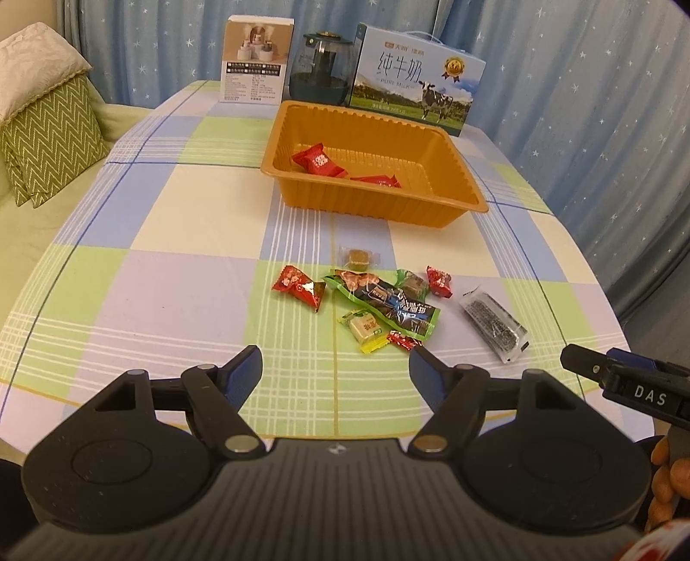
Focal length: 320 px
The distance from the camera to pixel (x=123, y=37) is 79.1 centimeters.
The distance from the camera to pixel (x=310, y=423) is 22.7 centimeters.
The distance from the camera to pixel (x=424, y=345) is 29.4 centimeters.
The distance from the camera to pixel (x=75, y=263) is 26.8 centimeters.
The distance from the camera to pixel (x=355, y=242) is 37.1 centimeters.
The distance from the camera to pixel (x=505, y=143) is 83.5 centimeters.
